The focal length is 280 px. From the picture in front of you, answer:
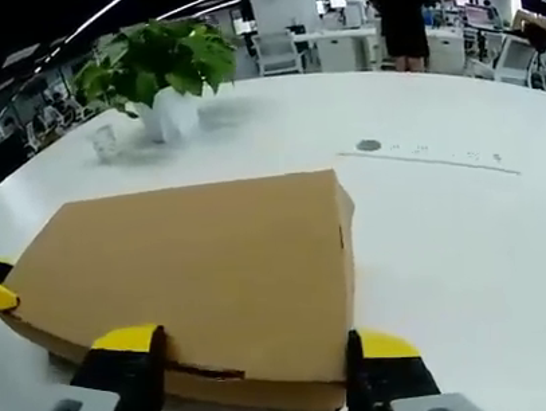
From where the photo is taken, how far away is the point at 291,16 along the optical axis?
4404 millimetres

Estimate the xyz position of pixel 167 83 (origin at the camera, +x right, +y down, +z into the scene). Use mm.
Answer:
(-220, -256, 528)

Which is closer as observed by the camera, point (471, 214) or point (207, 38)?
point (471, 214)

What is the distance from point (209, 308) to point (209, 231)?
0.05m

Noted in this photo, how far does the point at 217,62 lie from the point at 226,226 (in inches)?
19.81

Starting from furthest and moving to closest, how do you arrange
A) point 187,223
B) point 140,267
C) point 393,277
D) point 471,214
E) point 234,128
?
point 234,128, point 471,214, point 393,277, point 187,223, point 140,267

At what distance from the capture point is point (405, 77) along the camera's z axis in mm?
744

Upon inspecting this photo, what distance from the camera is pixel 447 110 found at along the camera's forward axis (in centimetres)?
49.4

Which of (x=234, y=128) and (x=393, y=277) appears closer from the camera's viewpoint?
(x=393, y=277)

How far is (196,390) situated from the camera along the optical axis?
10.3 cm

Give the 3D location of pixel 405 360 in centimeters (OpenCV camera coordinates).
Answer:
(4.6, 5.3, 7.9)

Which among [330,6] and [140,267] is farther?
[330,6]

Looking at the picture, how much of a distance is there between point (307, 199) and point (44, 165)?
112.8 cm

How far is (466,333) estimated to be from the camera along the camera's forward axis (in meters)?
0.16

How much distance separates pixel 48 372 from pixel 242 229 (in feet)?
0.85

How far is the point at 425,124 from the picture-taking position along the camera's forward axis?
45.7cm

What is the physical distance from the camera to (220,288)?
13.0 cm

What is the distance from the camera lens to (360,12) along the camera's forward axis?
13.586 ft

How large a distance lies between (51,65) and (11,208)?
594.0 centimetres

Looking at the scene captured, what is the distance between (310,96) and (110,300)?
0.69 metres

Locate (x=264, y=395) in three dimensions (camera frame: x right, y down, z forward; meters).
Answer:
(-0.002, 0.076, 0.095)

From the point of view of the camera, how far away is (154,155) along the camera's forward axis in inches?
22.88

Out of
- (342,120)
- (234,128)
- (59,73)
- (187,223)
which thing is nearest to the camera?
(187,223)
